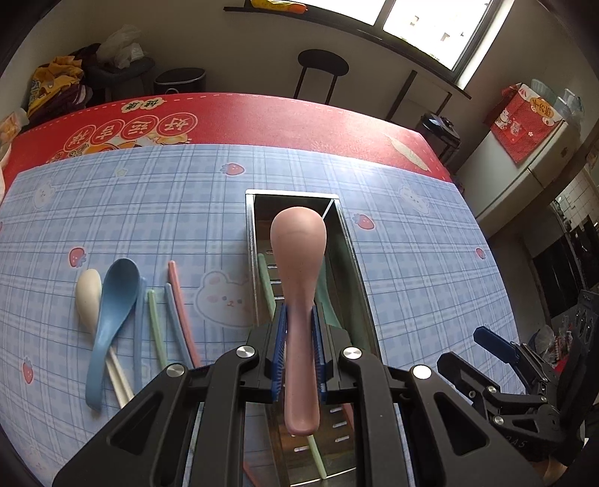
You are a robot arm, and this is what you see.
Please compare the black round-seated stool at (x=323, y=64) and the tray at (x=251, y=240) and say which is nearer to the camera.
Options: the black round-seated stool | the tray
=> the tray
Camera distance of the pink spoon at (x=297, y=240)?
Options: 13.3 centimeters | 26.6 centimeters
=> 13.3 centimeters
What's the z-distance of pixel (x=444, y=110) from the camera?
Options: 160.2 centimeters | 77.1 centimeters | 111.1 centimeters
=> 111.1 centimeters
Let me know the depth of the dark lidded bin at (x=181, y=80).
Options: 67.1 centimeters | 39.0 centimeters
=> 67.1 centimeters
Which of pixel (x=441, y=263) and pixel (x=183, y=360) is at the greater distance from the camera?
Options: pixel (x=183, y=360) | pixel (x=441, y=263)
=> pixel (x=441, y=263)
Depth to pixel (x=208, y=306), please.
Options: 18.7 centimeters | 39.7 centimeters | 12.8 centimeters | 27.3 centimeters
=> 18.7 centimeters
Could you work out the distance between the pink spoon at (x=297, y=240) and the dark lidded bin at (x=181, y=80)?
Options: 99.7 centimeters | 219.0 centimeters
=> 99.7 centimeters
